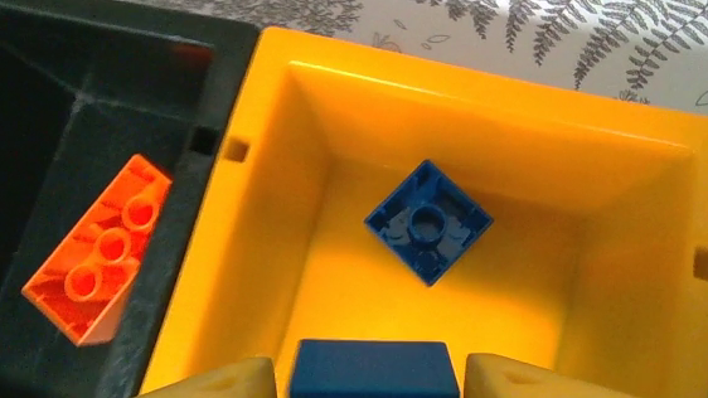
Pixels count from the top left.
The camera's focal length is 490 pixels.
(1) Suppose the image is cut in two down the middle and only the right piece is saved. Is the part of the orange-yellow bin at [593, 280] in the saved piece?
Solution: yes
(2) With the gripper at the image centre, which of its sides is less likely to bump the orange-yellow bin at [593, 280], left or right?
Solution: left
